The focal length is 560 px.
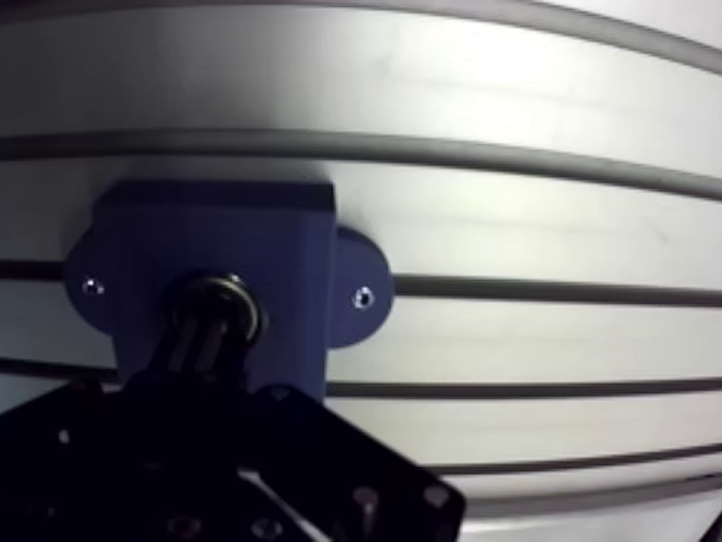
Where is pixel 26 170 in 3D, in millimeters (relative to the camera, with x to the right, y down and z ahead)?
(-118, -37, 169)

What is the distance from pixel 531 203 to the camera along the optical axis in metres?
0.189

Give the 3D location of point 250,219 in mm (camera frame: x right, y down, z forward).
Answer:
(-32, -15, 160)

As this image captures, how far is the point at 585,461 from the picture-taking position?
262mm

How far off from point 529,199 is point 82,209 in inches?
6.22

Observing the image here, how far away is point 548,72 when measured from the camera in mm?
167

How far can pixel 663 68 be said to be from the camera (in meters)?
0.166

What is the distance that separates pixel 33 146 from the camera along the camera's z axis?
170 millimetres

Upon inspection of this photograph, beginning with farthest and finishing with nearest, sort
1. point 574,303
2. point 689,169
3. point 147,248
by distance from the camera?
point 574,303
point 689,169
point 147,248

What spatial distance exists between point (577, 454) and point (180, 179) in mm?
223

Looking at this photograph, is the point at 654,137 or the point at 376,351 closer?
the point at 654,137

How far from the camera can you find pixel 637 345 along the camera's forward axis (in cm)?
22.3

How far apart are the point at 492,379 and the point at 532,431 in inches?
1.69

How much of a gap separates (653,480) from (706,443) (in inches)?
1.51

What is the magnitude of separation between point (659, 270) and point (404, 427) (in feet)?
0.423

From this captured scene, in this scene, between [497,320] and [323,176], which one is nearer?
[323,176]

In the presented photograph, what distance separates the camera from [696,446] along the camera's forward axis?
26.5 centimetres

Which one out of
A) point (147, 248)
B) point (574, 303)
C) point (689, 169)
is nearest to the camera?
point (147, 248)

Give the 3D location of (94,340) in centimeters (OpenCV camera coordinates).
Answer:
(-10.7, 2.8, 20.4)

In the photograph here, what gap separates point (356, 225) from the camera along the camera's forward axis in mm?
189

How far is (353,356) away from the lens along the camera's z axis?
0.215m

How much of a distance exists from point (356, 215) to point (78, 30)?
113 mm

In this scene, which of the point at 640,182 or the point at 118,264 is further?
the point at 640,182
